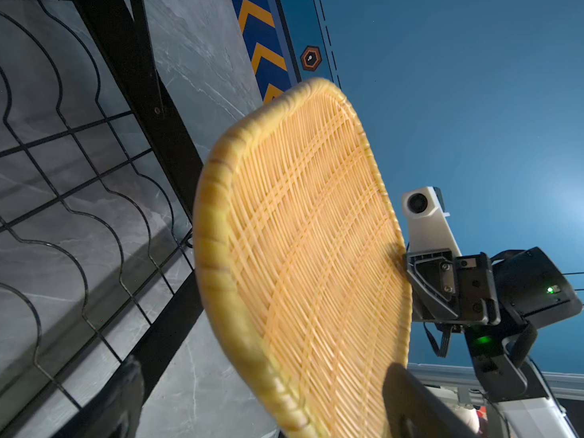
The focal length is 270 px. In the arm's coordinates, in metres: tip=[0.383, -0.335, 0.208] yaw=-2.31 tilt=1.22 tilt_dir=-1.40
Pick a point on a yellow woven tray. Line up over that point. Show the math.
Yellow woven tray: pixel (297, 237)
Spot straight below the gripper: (252, 377)
Error right in the picture ≈ 0.052 m
Error up in the picture ≈ 0.068 m
Picture right, in the arm's axes = (cos(yaw), sin(yaw)) = (cos(-2.31), sin(-2.31)) = (-0.674, -0.739)
Picture up, in the arm's axes = (-sin(yaw), cos(yaw)) = (0.739, -0.674)
Move = error right × picture right + error up × picture up = 0.052 × (-0.674, -0.739) + 0.068 × (0.739, -0.674) = (0.015, -0.084) m
New position = tip + move = (0.383, -0.335) + (0.015, -0.084) = (0.398, -0.419) m
Distance to move = √(0.015² + (-0.084)²) = 0.085 m
Lined up before the move (within 0.02 m)? 0.085 ≥ 0.02, so no
